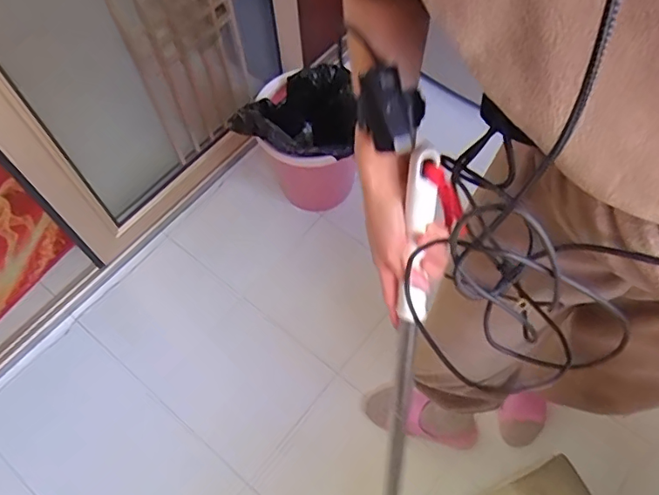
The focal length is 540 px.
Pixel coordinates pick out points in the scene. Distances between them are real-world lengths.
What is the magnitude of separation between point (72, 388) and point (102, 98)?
84.6cm

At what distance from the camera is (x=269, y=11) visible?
1.262m

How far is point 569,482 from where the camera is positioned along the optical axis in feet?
3.282

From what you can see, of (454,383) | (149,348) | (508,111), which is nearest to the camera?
(508,111)

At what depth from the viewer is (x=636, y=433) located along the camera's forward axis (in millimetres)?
1100

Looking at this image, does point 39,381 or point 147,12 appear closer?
point 147,12

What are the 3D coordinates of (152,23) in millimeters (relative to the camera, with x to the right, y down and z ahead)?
(-339, -429, 1037)

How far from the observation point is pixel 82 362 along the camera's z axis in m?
1.269

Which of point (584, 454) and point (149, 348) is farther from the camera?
point (149, 348)

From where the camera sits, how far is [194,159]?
135.4cm

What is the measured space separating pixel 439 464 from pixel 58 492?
0.816 m

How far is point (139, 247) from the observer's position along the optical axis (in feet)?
4.413

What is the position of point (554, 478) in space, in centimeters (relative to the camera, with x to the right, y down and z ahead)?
(42.0, 43.1, 101.0)

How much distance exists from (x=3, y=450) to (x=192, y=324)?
0.476 meters

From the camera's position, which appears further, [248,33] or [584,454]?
[248,33]

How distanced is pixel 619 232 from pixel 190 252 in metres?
1.154

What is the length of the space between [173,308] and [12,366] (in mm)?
369

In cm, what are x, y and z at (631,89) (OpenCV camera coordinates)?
(15.5, -8.1, 27.8)

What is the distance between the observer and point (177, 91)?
1.204 meters

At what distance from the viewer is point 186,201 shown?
140.0 centimetres

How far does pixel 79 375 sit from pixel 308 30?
3.449ft

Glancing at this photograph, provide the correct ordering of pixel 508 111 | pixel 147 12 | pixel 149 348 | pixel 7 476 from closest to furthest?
pixel 508 111 → pixel 147 12 → pixel 7 476 → pixel 149 348

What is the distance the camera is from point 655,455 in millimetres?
1078
